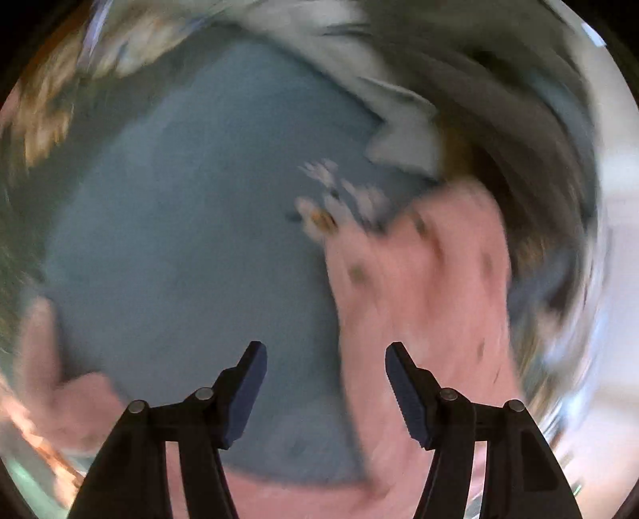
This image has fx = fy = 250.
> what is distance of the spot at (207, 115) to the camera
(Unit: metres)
0.171 meters
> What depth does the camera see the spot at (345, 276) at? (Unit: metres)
0.189 meters
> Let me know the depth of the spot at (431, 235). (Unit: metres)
0.188 meters
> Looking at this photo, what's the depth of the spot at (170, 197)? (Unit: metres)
0.167 meters
